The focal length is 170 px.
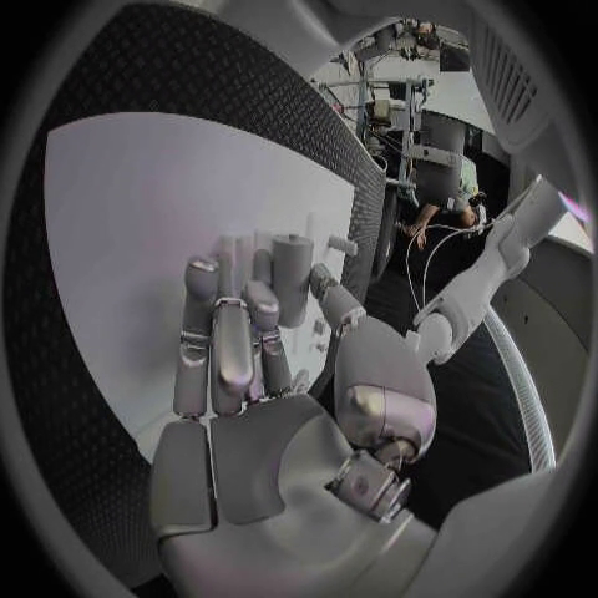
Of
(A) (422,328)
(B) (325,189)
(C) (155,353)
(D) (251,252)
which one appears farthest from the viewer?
(A) (422,328)

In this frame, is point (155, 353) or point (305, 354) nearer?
point (155, 353)

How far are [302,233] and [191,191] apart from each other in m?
0.13

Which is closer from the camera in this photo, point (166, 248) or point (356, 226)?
point (166, 248)

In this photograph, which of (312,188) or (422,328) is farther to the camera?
(422,328)

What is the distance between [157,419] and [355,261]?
46.0 centimetres

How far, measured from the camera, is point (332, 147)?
19.9 cm

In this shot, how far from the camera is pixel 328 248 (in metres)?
0.25

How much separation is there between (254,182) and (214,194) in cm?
3.6

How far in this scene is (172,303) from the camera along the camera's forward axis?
0.10 metres

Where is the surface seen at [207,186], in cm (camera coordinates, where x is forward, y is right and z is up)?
(9.4, -5.9, 6.0)

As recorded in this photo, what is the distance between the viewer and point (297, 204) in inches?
6.73

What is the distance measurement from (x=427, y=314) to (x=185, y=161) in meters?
0.46

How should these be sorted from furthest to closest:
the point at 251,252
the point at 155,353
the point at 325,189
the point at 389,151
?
the point at 389,151 → the point at 325,189 → the point at 251,252 → the point at 155,353

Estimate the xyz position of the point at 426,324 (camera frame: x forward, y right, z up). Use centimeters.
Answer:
(28.1, 27.5, -4.5)

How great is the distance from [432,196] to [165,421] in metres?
1.46

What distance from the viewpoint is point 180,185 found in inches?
3.14

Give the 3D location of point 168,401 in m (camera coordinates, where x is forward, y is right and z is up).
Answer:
(0.108, -0.107, -0.071)

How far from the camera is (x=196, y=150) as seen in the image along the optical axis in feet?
0.26

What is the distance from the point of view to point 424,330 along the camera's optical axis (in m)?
0.28

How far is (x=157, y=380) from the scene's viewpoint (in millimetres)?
97

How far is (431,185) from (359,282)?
3.229 ft

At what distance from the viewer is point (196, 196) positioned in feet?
0.30
